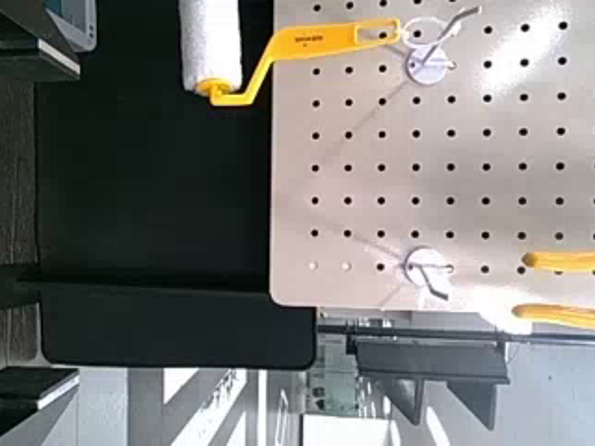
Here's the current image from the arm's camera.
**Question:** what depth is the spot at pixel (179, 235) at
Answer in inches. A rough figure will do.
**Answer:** 16 inches.

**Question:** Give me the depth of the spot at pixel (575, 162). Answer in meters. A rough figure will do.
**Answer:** 0.35 meters.

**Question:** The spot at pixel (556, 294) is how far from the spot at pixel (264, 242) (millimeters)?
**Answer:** 262 millimeters.

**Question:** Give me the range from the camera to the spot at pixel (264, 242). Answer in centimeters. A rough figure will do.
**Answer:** 41 centimeters.

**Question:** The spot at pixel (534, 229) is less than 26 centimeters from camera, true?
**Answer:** No.

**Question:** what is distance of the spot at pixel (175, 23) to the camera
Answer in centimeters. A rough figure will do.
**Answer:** 41 centimeters.

